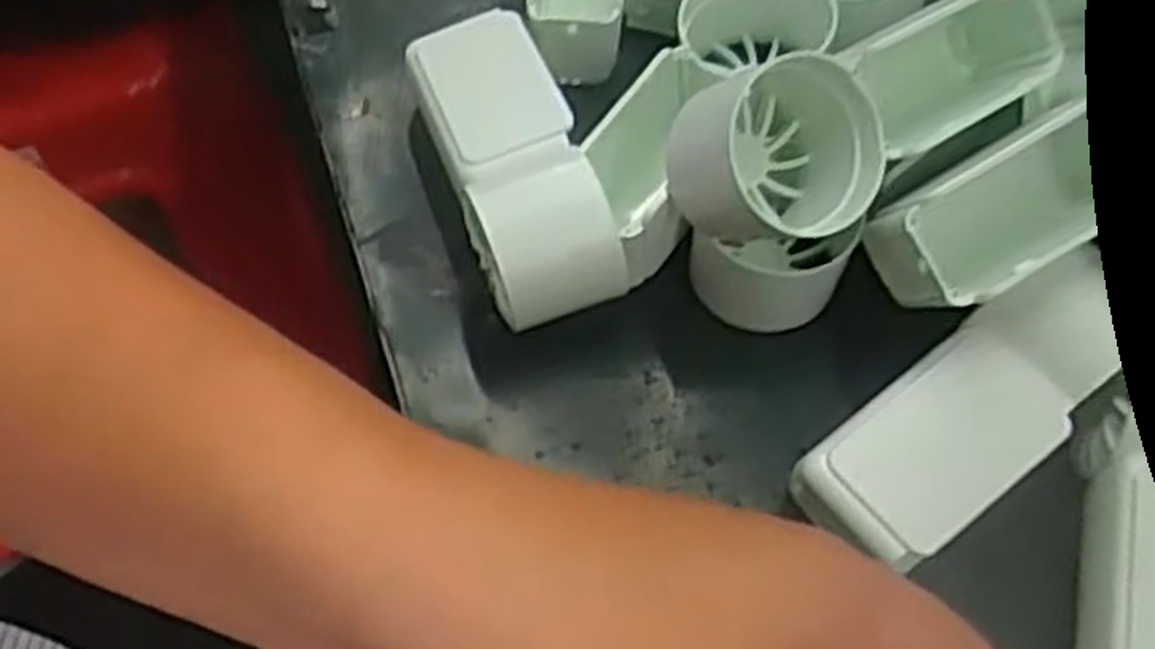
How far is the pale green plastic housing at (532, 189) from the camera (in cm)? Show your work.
Opposite edges: (462, 23), (575, 313)
Real size ≈ 8.3 cm
Size in pixels = √((575 - 462)² + (313 - 23)²) = 311 px
Focal length ≈ 1170 px
Distance = focal length × real size / size in pixels = 1170 × 8.3 / 311 = 31.2 cm
